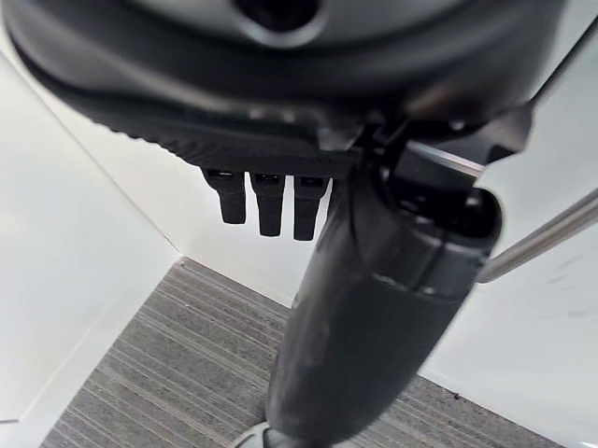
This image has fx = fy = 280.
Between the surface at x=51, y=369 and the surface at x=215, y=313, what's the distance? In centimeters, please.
~29 cm.
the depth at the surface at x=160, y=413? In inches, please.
~22 in.
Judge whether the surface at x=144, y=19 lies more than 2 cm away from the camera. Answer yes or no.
Yes.
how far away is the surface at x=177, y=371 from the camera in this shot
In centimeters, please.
~59 cm.
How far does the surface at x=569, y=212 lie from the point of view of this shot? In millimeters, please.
~135 mm.
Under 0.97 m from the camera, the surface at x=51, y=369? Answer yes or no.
Yes.
